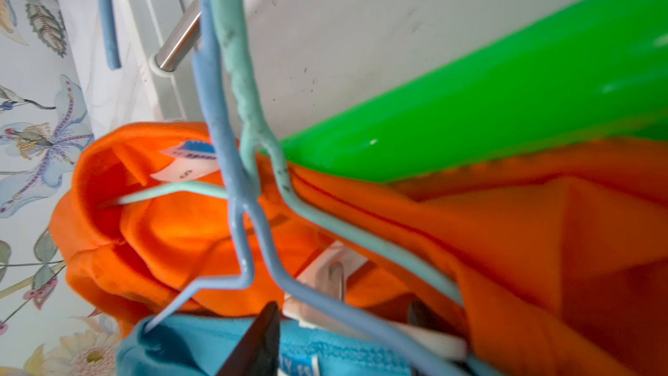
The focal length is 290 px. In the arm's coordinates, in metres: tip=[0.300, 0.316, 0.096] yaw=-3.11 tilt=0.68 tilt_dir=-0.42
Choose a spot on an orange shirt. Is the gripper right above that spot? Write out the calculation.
Orange shirt: pixel (632, 232)
Where the gripper would land: (428, 235)
Offset right in the image ≈ 0.066 m
Offset up in the image ≈ 0.039 m
Image right, in the arm's axes = (cos(yaw), sin(yaw)) = (cos(-3.11), sin(-3.11)) = (-1.000, -0.032)
Image up, in the arm's axes = (-sin(yaw), cos(yaw)) = (0.032, -1.000)
Move = offset right × image right + offset up × image up = 0.066 × (-1.000, -0.032) + 0.039 × (0.032, -1.000) = (-0.065, -0.041) m
Goal = tip + move = (0.300, 0.316) + (-0.065, -0.041) = (0.235, 0.275) m
Length of the move = √((-0.065)² + (-0.041)²) = 0.077 m
Lined up (within 0.02 m)? 0.077 ≥ 0.02, so no
